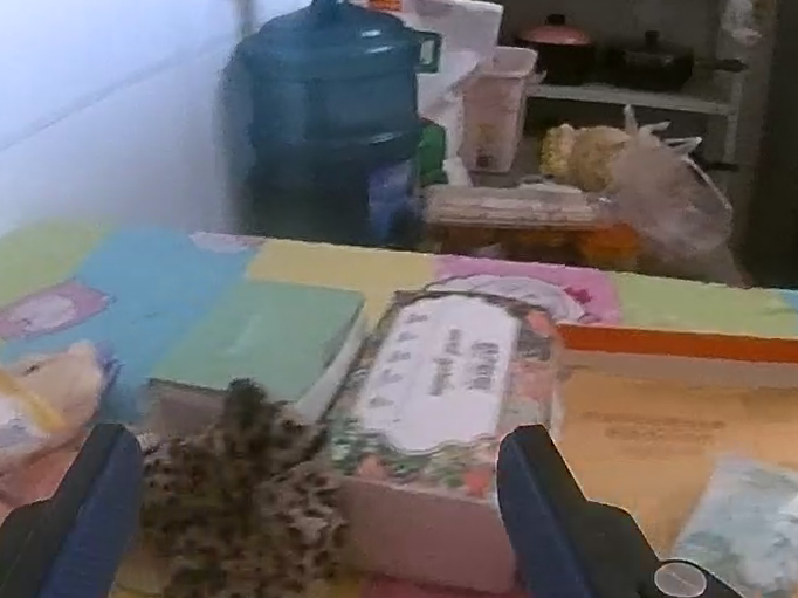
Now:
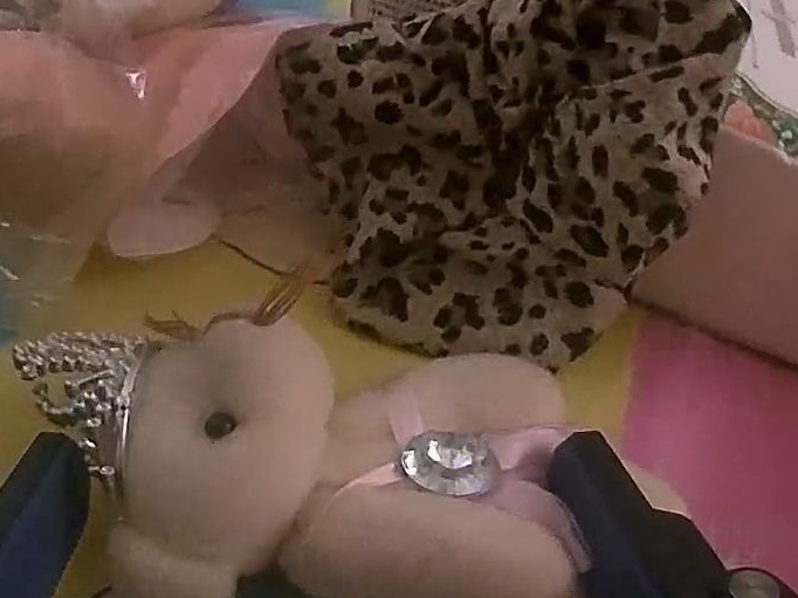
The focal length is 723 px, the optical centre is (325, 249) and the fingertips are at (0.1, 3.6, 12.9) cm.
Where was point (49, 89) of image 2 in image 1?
out of view
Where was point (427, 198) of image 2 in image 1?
[209, 542]
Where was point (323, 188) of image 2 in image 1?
[154, 543]
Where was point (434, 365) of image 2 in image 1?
out of view
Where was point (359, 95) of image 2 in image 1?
[157, 493]
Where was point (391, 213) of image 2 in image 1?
[187, 555]
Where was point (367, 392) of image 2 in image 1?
out of view
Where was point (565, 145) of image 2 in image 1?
[259, 513]
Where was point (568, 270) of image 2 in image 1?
[284, 575]
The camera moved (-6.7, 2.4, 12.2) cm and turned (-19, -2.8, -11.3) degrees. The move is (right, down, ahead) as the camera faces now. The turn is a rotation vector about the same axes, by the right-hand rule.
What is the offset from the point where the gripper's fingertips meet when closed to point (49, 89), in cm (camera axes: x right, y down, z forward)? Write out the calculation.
Same point in image 1: out of view, so can't triangulate
Estimated depth ≈ 11.2 cm
Right of the camera ≈ -4.6 cm
Down from the camera ≈ -2.7 cm
From the fingertips = (right, down, depth) - fingertips = (-4.6, -2.7, 11.2) - (0.1, 3.6, 12.9) = (-4.7, -6.3, -1.7) cm
Between the fingers? no
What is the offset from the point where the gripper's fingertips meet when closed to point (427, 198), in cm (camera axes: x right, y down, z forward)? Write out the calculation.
Same point in image 1: (209, 542)
Lens distortion: too large to triangulate
Estimated depth ≈ 15.9 cm
Right of the camera = (x - centre x) × depth / focal length = (427 - 325) × 15.9 / 723 = 2.2 cm
Down from the camera = (y - centre y) × depth / focal length = (198 - 249) × 15.9 / 723 = -1.1 cm
From the fingertips = (right, down, depth) - fingertips = (2.2, -1.1, 15.9) - (0.1, 3.6, 12.9) = (2.1, -4.7, 3.0) cm
Between the fingers? no
